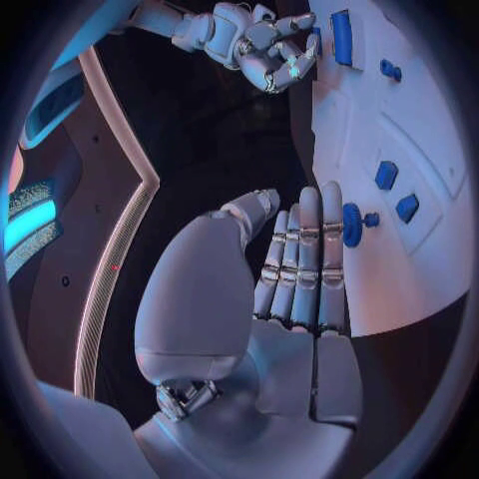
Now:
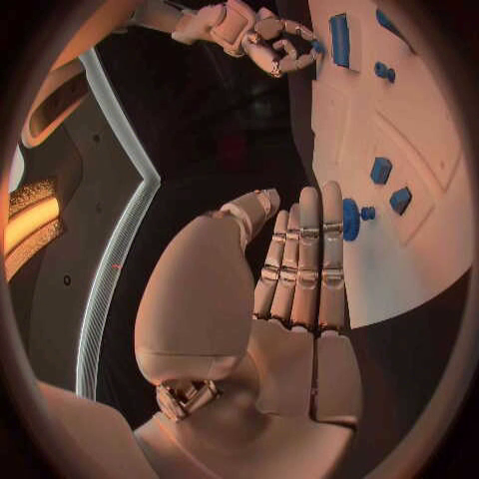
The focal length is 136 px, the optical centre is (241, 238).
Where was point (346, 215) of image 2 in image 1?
[348, 220]
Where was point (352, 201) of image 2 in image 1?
[355, 205]
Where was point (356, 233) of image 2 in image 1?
[359, 238]
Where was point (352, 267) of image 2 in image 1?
[354, 275]
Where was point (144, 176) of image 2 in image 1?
[143, 177]
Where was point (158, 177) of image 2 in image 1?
[157, 178]
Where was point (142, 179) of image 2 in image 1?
[141, 180]
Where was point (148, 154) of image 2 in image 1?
[147, 155]
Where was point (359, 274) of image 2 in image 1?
[361, 282]
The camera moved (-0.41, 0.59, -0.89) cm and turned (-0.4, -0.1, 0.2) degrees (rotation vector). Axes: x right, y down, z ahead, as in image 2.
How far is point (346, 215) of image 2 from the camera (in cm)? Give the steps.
Same point in image 1: (348, 220)
Lens distortion: too large to triangulate
Depth by eye ≈ 18.6 cm
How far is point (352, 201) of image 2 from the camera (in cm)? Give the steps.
Same point in image 1: (355, 205)
Lens distortion: too large to triangulate
Depth by eye ≈ 17.5 cm
